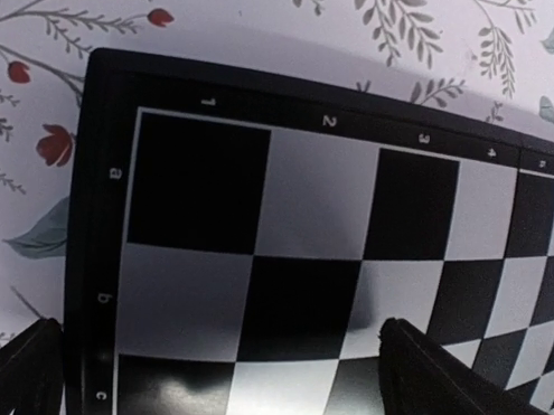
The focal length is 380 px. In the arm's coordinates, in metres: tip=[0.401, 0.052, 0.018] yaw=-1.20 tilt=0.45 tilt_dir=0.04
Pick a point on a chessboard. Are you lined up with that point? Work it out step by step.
Chessboard: pixel (260, 216)
Where the gripper would land: (221, 345)
Gap right in the image ~ 0.010 m
Gap up in the image ~ 0.036 m
Image right, in the arm's axes = (cos(yaw), sin(yaw)) = (cos(-1.20), sin(-1.20)) = (0.362, -0.932)
Image up, in the arm's axes = (-sin(yaw), cos(yaw)) = (0.932, 0.362)
Move = gap right * image right + gap up * image up = 0.010 * (0.362, -0.932) + 0.036 * (0.932, 0.362) = (0.037, 0.004) m
Target = tip + move = (0.401, 0.052) + (0.037, 0.004) = (0.438, 0.056) m
Distance to move = sqrt(0.037**2 + 0.004**2) = 0.037 m
Lined up (within 0.02 m)? 0.037 >= 0.02, so no
